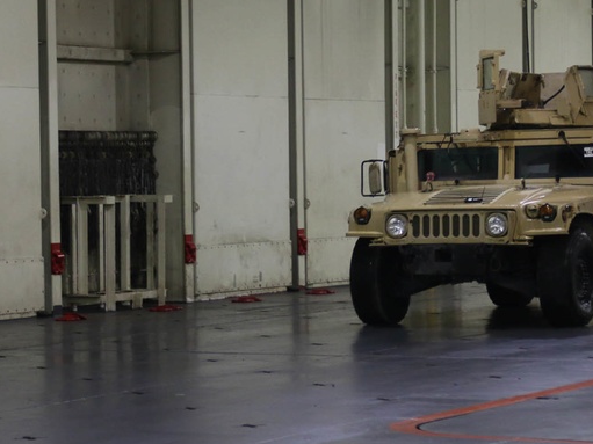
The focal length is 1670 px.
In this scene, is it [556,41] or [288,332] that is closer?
[288,332]

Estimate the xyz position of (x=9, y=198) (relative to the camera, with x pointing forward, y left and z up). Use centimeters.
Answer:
(1603, 276, 22)

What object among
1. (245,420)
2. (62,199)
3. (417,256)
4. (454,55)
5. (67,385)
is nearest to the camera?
(245,420)

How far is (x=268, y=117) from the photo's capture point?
19354 millimetres

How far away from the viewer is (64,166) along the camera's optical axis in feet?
56.4

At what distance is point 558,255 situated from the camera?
13727 millimetres

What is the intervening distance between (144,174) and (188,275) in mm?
1205

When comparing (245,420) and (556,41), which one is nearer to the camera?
(245,420)

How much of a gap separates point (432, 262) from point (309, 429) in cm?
546

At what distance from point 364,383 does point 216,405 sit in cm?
129

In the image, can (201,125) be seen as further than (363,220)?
Yes

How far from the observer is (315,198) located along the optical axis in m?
20.2

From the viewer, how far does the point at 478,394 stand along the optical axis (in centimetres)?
1005

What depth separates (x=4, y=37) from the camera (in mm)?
15941

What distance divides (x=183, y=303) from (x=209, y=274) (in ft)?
1.85

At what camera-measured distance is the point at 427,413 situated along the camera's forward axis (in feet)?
30.5

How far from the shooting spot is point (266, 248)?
19.3 metres

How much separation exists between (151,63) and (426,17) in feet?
17.3

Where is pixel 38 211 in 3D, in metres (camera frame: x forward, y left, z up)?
(16.40, 2.54, 0.10)

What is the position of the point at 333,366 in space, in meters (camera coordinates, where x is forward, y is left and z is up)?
(11.68, -0.26, -1.01)

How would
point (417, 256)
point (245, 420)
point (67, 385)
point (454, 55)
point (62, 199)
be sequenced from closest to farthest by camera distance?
point (245, 420) < point (67, 385) < point (417, 256) < point (62, 199) < point (454, 55)

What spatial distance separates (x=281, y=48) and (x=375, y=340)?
266 inches

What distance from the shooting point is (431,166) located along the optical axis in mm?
15250
